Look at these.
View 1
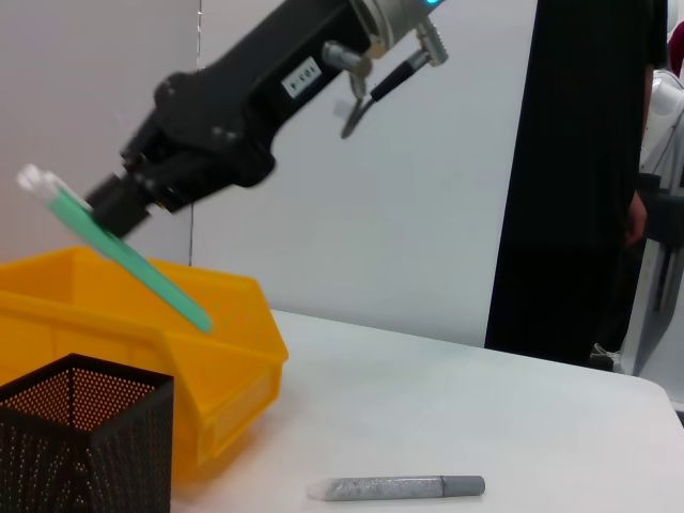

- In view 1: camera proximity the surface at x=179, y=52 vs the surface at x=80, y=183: The surface at x=80, y=183
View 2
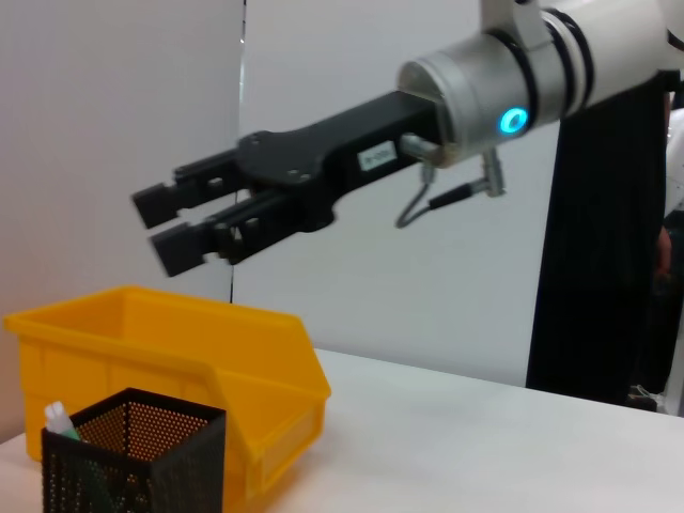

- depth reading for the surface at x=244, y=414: 56.8cm
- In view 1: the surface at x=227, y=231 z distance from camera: 85.8cm
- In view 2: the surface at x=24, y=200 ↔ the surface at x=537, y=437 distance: 51.4cm
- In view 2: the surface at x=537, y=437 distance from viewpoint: 63.4cm
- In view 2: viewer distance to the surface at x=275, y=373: 55.9cm
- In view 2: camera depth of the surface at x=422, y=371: 79.5cm
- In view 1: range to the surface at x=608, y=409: 63.6cm
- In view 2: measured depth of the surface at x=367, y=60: 79.5cm
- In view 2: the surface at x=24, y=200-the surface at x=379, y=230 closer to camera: The surface at x=24, y=200
